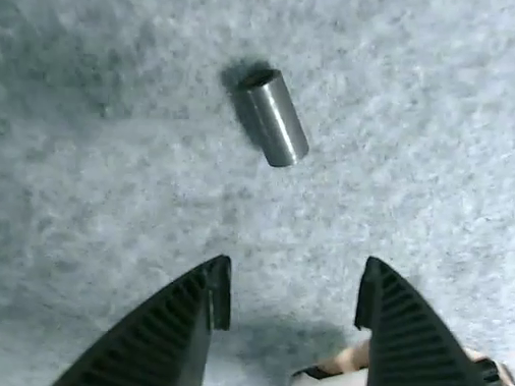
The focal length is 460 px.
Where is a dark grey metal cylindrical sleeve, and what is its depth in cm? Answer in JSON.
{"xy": [275, 117], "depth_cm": 16.7}
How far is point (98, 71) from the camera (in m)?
0.173
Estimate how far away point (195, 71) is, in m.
0.174
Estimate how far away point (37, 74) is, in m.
0.174
